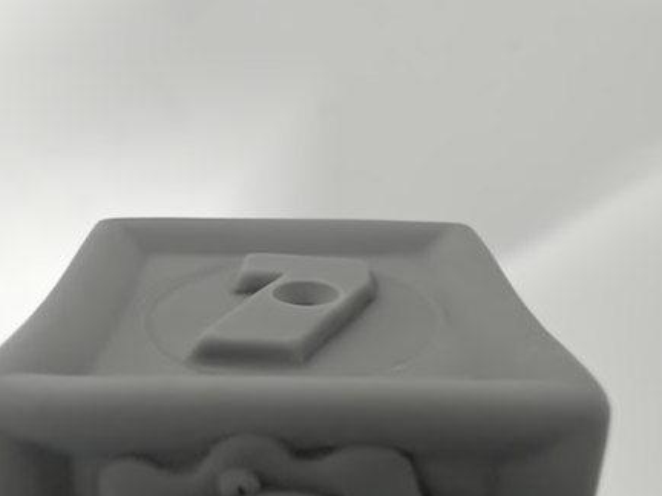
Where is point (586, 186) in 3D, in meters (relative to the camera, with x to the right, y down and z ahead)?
(0.058, -0.014, 0.180)

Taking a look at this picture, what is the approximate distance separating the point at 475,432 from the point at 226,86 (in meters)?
0.119

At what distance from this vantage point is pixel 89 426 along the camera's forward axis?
0.068 meters

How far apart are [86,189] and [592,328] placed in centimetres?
12.5

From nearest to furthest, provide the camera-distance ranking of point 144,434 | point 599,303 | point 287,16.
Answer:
point 144,434 < point 287,16 < point 599,303

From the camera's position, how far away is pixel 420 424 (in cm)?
7.0

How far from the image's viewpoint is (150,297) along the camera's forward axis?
0.089 metres

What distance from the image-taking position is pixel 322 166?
0.177 metres

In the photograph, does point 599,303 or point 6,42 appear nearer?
point 6,42

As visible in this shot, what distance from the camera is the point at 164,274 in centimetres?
9.5

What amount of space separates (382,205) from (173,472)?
0.118m

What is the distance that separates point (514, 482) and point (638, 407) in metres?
0.138

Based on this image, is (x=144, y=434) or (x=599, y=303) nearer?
(x=144, y=434)

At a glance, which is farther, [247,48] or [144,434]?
[247,48]

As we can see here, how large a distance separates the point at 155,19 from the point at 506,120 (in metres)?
0.080

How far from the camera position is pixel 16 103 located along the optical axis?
0.564ft

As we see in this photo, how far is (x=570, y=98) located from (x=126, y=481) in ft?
0.452

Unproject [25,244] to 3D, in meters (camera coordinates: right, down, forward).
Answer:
(-0.072, -0.001, 0.182)

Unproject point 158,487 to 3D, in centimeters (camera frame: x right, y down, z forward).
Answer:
(-1.6, 2.2, 7.0)

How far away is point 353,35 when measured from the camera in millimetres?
169

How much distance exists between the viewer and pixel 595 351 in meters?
0.193

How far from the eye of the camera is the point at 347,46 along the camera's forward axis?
0.170m

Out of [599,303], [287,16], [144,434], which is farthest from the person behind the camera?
[599,303]
